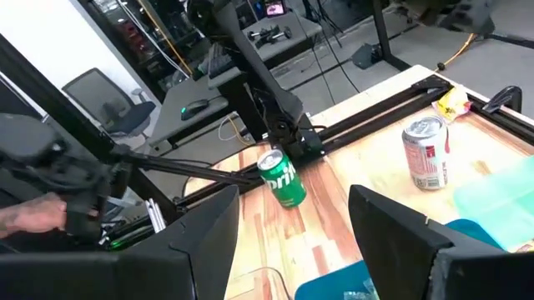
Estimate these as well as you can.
max dimension of the green can @ (279, 174): 5.1 in.
the green can @ (279, 174) depth value: 20.3 in.
gripper opening for the green can @ (279, 174): 2.3 in.
the yellow packet @ (453, 105) ↔ the green can @ (279, 174) distance: 15.4 in.
